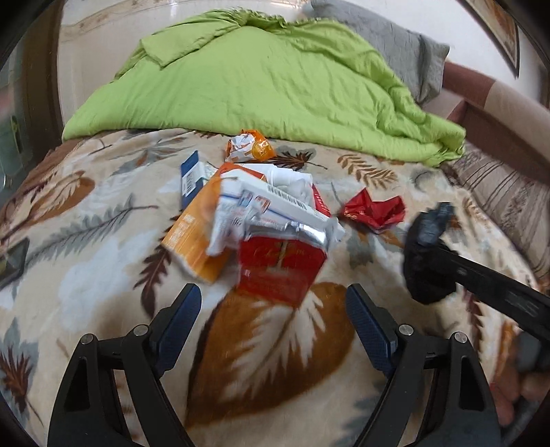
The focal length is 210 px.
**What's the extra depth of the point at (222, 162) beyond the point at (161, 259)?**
about 154 mm

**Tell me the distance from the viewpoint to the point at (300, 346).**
about 141 mm

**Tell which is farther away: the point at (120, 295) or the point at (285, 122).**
the point at (285, 122)

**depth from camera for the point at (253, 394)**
about 108 mm

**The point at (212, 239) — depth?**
about 129 mm

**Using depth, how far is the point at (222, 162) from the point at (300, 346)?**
about 293 mm

